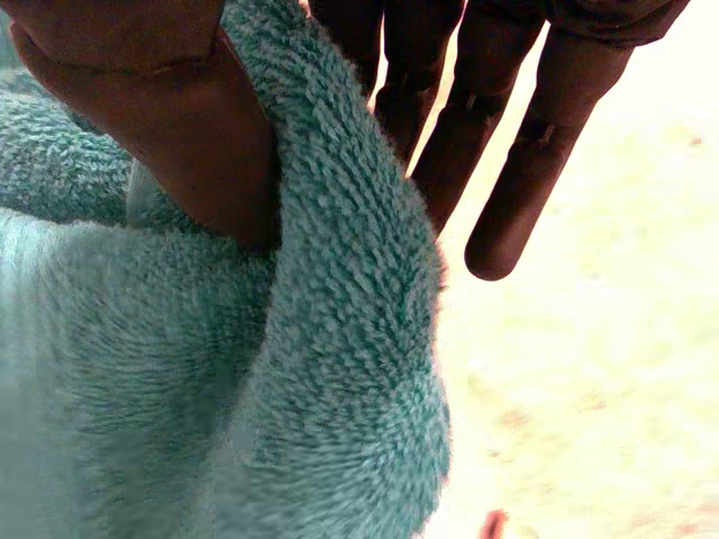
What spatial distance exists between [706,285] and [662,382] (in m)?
0.128

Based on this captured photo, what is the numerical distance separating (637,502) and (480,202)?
428 millimetres

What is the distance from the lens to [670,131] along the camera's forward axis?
53.6 cm

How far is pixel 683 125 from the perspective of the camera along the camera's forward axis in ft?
1.745

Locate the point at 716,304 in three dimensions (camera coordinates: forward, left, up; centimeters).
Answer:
(52.3, -43.0, -4.7)

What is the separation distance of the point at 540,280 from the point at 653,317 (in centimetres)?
13.8

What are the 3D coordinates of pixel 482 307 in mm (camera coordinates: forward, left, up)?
(605, -173, -56)

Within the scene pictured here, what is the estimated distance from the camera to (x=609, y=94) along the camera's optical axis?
55.6cm

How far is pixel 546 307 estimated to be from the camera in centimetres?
58.0

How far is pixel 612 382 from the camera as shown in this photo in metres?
0.556

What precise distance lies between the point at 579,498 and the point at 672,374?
197mm

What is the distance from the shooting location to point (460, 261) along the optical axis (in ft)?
2.019

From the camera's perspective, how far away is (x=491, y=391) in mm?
601

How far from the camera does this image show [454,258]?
24.32 inches

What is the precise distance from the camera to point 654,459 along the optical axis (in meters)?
0.543

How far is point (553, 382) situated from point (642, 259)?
0.624ft

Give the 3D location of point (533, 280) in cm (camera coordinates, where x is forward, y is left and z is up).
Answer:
(58.5, -23.5, -1.9)

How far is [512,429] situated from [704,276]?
0.989ft
